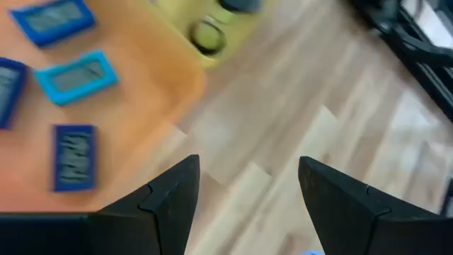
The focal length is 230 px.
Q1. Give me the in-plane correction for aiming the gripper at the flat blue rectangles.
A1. 16.1 centimetres to the left and 3.1 centimetres up to line up with the flat blue rectangles.

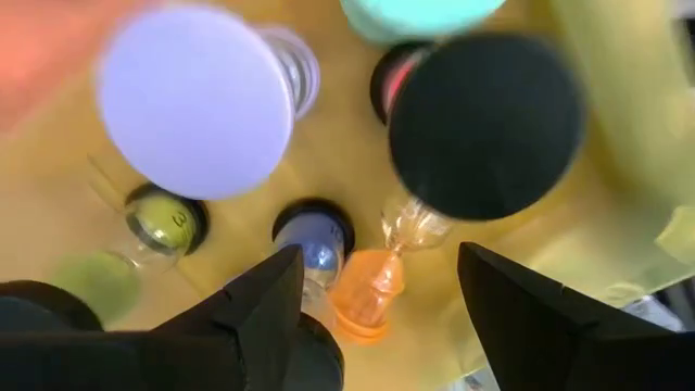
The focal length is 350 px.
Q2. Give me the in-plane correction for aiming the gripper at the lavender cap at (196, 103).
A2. 4.5 centimetres to the left and 4.8 centimetres up to line up with the lavender cap at (196, 103).

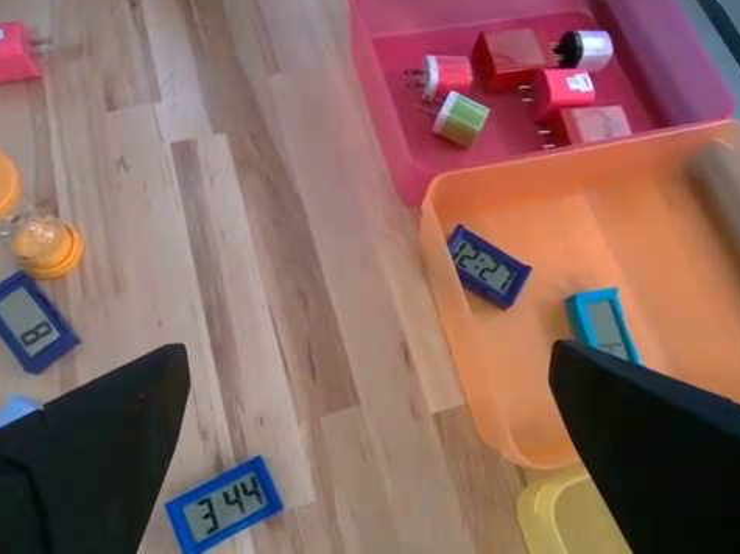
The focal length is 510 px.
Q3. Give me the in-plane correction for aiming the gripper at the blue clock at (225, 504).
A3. 7.4 centimetres to the left and 18.0 centimetres down to line up with the blue clock at (225, 504).

